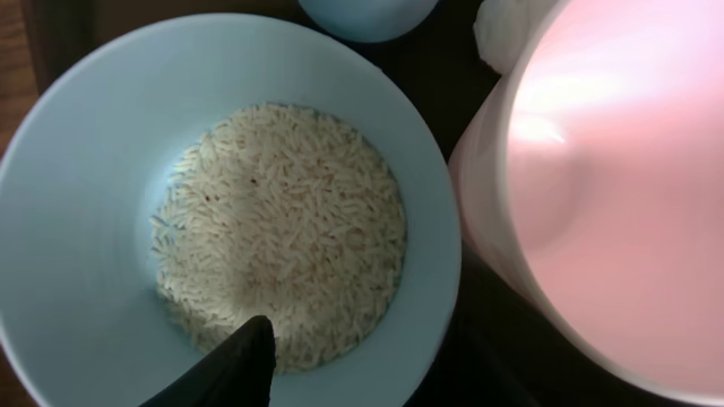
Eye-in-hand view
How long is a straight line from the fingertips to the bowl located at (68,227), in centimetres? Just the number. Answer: 9.2
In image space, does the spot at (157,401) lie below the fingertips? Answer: yes
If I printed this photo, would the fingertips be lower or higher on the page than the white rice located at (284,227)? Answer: lower
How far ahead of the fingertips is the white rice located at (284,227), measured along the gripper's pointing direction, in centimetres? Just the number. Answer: 4.1
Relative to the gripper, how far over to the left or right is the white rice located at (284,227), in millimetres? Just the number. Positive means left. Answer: +27
